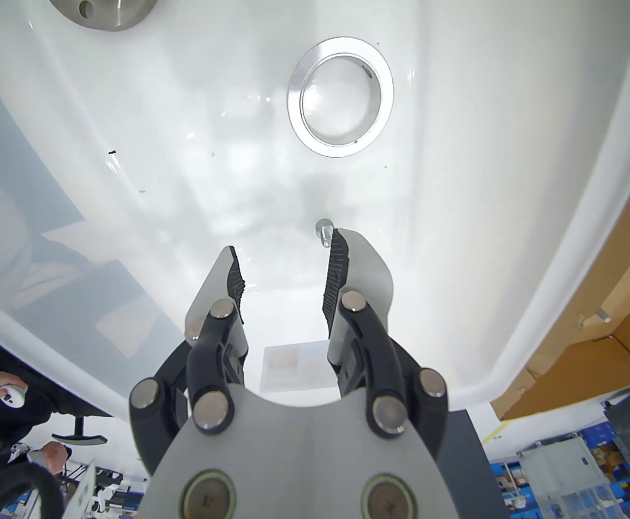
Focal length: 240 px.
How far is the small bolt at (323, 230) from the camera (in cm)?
17.3
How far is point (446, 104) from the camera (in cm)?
11.9
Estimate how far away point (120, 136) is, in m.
0.127
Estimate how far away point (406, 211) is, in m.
0.158
